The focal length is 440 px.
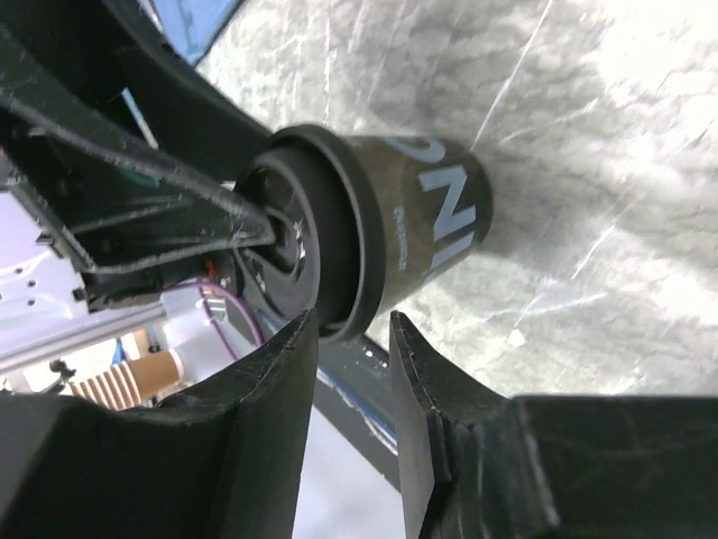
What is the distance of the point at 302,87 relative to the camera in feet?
1.035

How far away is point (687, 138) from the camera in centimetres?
15.3

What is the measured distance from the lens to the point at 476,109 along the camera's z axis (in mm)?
214

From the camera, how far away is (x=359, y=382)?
0.370m

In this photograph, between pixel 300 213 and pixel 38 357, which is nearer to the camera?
pixel 300 213

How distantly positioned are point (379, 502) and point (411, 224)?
1.071ft

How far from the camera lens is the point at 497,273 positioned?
0.763 feet

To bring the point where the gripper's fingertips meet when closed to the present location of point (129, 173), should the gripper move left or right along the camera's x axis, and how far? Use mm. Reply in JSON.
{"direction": "left", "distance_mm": 87}

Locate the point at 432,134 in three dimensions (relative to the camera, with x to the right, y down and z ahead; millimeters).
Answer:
(35, -72, 239)

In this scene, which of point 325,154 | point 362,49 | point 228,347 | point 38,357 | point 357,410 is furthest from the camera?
point 38,357

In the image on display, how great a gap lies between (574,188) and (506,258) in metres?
0.051

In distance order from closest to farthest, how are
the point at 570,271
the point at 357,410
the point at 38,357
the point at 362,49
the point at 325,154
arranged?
the point at 325,154, the point at 570,271, the point at 362,49, the point at 357,410, the point at 38,357

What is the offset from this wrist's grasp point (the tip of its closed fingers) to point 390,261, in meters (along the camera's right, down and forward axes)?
(0.014, -0.021, 0.012)

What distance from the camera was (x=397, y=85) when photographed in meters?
0.248

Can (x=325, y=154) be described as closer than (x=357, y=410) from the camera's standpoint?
Yes

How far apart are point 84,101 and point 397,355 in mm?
175

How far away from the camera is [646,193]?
16.8 cm

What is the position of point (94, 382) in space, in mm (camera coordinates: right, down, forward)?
(-495, 209, 791)

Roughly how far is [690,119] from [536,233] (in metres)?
0.074

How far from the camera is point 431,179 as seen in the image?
0.602 feet

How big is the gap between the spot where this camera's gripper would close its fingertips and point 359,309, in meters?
0.009

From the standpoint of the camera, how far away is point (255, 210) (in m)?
0.176

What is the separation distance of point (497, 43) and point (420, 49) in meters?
0.047

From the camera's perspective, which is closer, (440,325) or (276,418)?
(276,418)

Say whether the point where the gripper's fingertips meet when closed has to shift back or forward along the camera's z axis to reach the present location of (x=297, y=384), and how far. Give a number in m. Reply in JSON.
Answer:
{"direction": "back", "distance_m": 0.045}

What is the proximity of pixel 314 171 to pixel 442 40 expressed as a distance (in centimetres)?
11.5

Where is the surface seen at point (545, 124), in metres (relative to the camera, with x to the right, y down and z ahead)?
(0.077, -0.062, 0.190)
